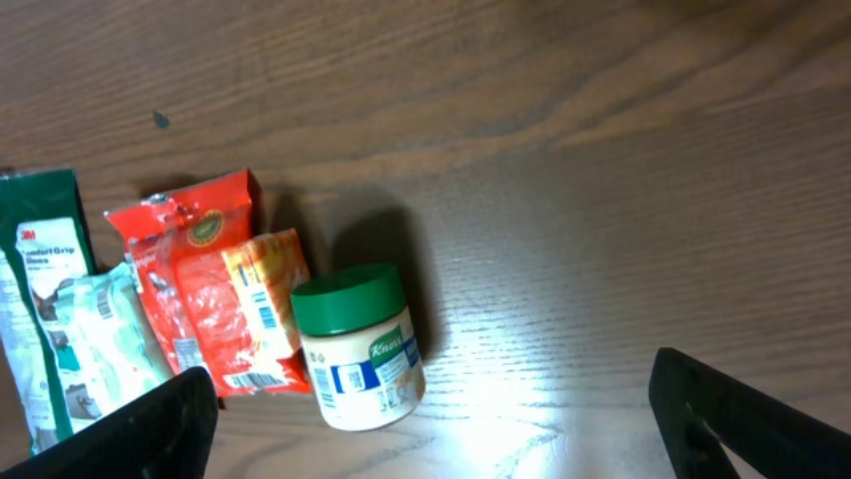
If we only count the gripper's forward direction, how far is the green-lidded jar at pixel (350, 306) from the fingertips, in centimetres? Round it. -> 12 centimetres
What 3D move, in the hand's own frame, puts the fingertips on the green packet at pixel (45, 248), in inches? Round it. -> 12 inches to the left, 3 inches down, 10 inches forward
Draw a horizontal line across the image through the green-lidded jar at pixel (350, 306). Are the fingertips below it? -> yes
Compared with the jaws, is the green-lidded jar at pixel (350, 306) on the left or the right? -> left
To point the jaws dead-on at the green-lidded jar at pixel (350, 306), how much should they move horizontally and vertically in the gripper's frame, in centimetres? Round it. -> 4 centimetres to the left, 6 centimetres down
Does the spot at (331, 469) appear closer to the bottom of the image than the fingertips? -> yes
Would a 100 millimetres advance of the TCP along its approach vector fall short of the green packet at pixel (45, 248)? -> yes
